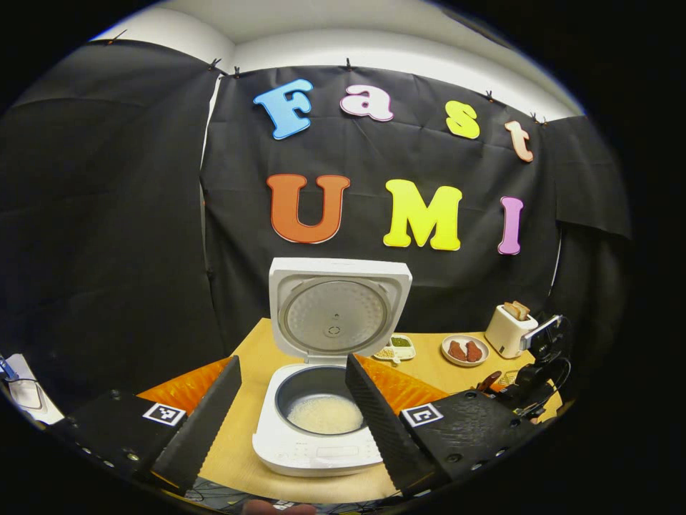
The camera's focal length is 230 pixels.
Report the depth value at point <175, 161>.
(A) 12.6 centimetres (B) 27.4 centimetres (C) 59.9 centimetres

C

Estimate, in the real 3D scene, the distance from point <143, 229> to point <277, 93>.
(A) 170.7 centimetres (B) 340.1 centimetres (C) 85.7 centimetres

C

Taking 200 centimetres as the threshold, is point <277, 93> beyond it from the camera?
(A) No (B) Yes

A

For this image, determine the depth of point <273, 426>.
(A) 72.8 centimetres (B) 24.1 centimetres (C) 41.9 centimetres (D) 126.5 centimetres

B

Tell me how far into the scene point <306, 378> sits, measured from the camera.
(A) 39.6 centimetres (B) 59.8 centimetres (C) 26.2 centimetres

A

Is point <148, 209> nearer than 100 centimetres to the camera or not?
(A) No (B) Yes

B

